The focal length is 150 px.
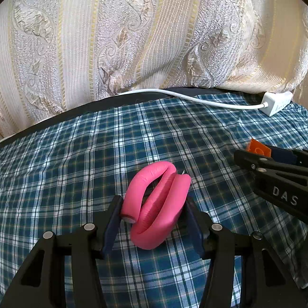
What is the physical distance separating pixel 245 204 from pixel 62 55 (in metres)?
0.34

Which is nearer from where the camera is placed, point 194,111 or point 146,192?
point 146,192

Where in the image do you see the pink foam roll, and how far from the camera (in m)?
[157,208], 0.110 m

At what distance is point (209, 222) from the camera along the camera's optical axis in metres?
0.08

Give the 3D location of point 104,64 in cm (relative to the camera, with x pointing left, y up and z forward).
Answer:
(8.3, 15.5, 20.8)

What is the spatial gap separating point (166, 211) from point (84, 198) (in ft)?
0.29

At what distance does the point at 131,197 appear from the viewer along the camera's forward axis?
11.1 cm

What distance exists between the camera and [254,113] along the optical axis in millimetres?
225

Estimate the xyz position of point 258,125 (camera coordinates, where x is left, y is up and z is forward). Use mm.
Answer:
(-179, 51, 202)

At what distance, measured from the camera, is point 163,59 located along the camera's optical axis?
0.21 metres

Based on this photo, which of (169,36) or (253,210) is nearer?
(253,210)

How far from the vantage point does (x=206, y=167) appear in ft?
0.50

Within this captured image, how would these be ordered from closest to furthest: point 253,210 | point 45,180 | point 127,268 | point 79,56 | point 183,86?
point 127,268
point 253,210
point 45,180
point 79,56
point 183,86

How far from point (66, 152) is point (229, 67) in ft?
0.98

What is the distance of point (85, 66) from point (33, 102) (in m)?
0.14

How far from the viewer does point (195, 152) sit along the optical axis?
0.551ft

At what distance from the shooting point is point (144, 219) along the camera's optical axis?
10.4cm

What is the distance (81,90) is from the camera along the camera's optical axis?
23.8cm
